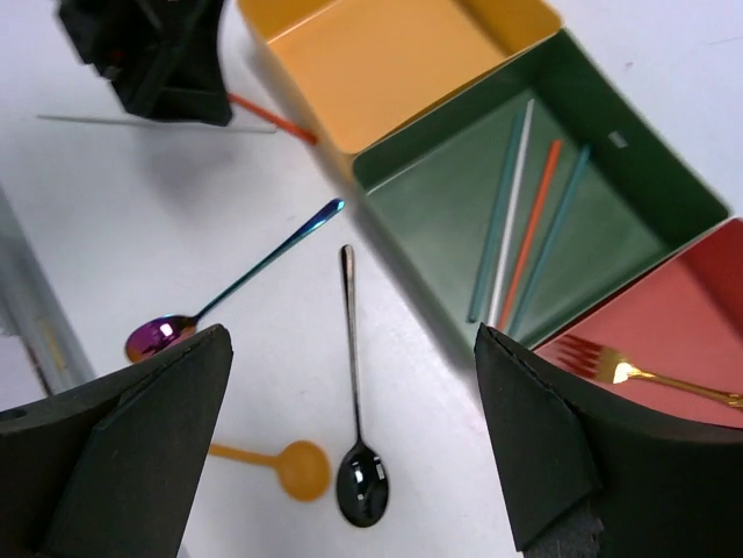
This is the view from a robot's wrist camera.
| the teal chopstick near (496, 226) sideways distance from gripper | right: 107 mm |
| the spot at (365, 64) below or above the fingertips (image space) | above |
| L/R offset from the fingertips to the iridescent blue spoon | left: 158 mm |
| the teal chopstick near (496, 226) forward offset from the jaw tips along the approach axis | 192 mm |
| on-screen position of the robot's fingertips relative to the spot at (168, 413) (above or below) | above |
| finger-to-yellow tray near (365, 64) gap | 347 mm |
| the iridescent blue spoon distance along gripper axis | 108 mm |
